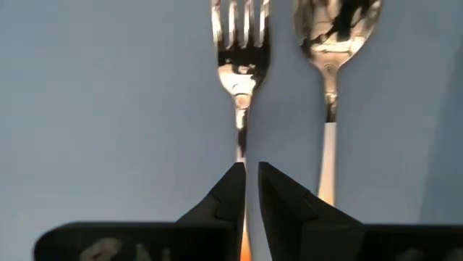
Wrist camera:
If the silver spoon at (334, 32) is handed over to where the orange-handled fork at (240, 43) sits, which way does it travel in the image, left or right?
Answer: left
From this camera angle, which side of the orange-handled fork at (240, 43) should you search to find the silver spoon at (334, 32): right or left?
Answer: right
